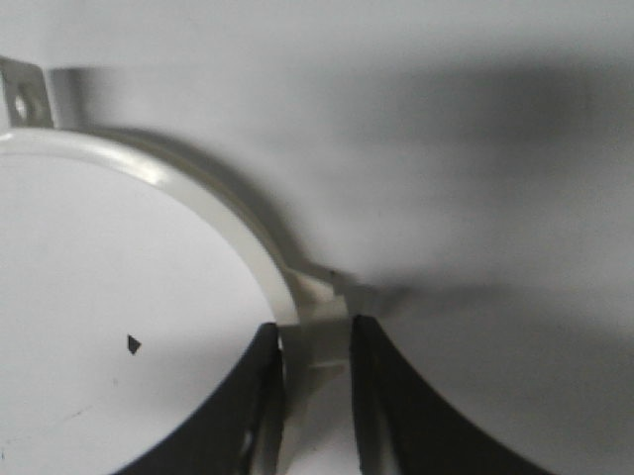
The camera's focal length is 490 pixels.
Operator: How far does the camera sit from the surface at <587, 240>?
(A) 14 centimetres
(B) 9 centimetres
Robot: (A)
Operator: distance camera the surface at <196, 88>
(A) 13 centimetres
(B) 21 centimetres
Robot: (A)
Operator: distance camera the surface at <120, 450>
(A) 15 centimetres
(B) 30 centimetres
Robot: (A)
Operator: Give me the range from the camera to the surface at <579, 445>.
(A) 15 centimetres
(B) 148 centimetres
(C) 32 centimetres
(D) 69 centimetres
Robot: (A)
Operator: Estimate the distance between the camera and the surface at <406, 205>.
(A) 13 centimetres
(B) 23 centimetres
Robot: (A)
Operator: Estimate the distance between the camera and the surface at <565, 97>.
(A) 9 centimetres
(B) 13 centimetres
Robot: (B)
